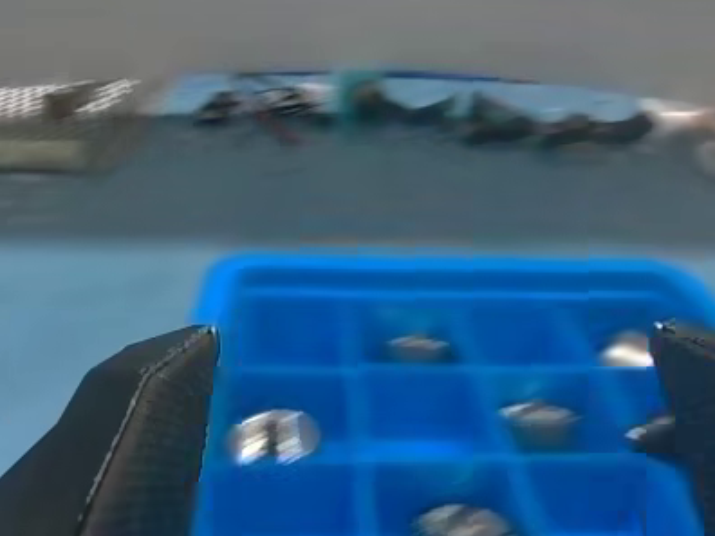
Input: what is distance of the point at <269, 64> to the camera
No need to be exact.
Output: 75 centimetres
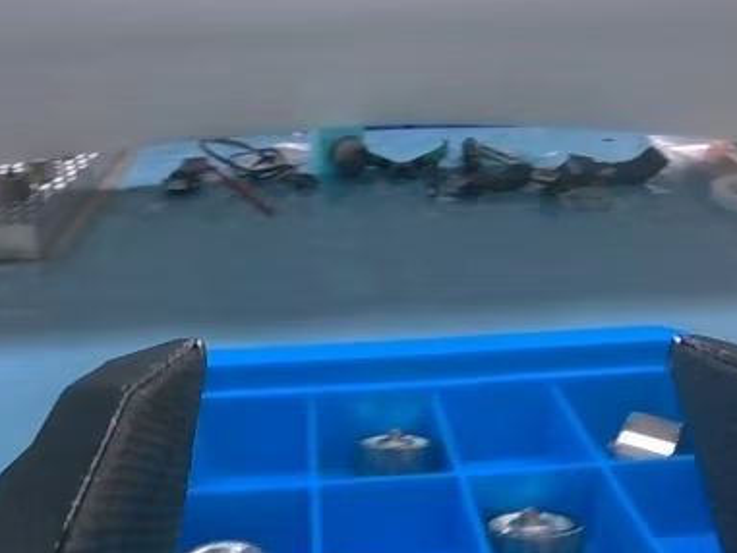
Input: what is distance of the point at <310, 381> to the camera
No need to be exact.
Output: 33 centimetres
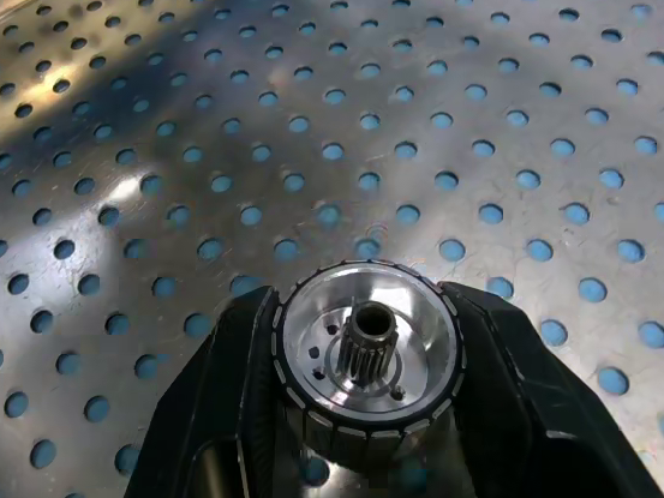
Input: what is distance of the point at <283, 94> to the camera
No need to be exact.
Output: 15 centimetres
